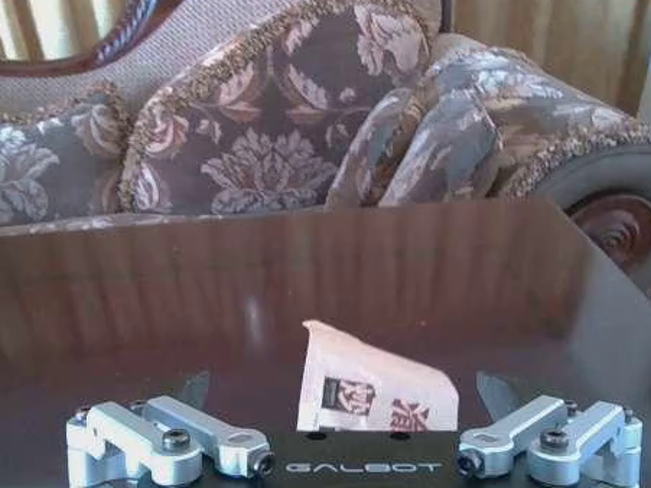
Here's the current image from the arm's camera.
Find the distance between the surface at <68, 78> and the surface at <321, 139>. Reply in plain English. The straight-line distance between the surface at <68, 78> and the surface at <321, 139> is 0.70m.
Estimate how far from the lens the surface at <68, 78> is. Reply in plain English. From the viewpoint of this photo, the surface at <68, 78> is 1.46m away.
What depth does the camera see the surface at <321, 139> at? Reply in plain English. The picture puts the surface at <321, 139> at a depth of 1.32m.
How far into the scene is the surface at <367, 98>, counting from the camera? Reply in plain English. The surface at <367, 98> sits 1.30m from the camera.
what is distance between the surface at <224, 61> and the surface at <29, 217>
Reply in plain English. A string stretched from the surface at <224, 61> to the surface at <29, 217> would measure 0.59m.
